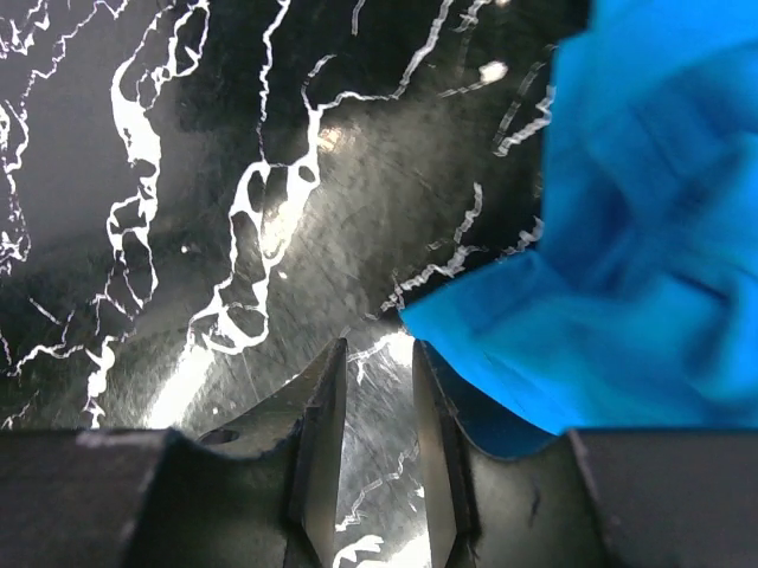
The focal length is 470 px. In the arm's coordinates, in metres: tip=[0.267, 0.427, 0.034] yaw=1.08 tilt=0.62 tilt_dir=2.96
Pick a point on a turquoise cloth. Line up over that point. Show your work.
Turquoise cloth: pixel (620, 324)
Spot straight below the gripper: (390, 327)
Error right in the image ≈ 0.067 m
Error up in the image ≈ 0.017 m
Image right, in the arm's axes = (cos(yaw), sin(yaw)) = (cos(1.08), sin(1.08)) = (0.471, 0.882)
Image up, in the arm's axes = (-sin(yaw), cos(yaw)) = (-0.882, 0.471)
Move = error right * image right + error up * image up = 0.067 * (0.471, 0.882) + 0.017 * (-0.882, 0.471) = (0.017, 0.067) m
Goal = tip + move = (0.267, 0.427) + (0.017, 0.067) = (0.284, 0.494) m
Distance to move = sqrt(0.017^2 + 0.067^2) = 0.069 m
Already lined up (within 0.02 m)? 0.069 >= 0.02, so no
